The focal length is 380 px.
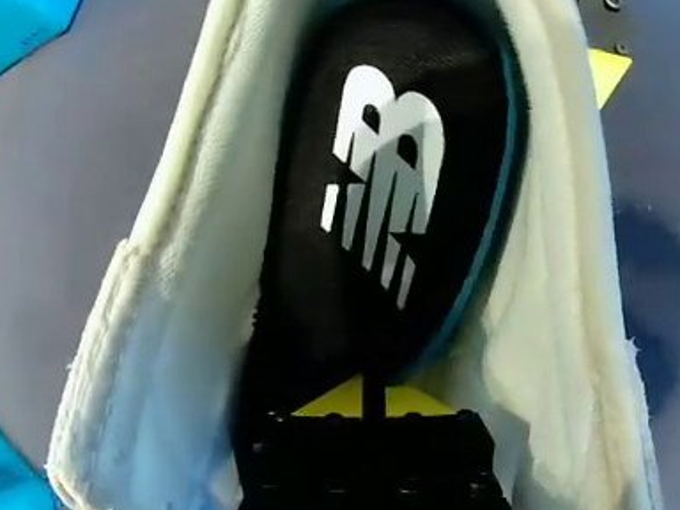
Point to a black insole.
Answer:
(397,46)

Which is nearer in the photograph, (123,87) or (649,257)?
(649,257)

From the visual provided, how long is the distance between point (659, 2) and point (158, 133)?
0.882 feet

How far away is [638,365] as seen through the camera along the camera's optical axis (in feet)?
0.36

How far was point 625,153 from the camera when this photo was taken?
0.366ft

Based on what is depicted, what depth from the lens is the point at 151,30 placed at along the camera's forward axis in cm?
18.1

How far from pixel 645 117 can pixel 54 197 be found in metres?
0.34

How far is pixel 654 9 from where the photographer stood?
0.10 meters

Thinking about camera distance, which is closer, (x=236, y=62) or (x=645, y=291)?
(x=236, y=62)

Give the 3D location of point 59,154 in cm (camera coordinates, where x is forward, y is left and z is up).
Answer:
(20.4, 20.1, 6.5)

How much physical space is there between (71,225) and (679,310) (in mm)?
324

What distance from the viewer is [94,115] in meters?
0.19

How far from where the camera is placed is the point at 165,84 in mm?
174

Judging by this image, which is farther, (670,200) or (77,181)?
(77,181)

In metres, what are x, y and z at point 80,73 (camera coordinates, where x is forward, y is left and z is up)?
(0.203, 0.195, 0.127)

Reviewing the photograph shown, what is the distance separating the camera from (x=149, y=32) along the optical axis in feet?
0.60

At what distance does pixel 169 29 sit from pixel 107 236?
0.412 ft

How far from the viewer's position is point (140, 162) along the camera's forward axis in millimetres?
177

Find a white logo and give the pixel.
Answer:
[383, 177]
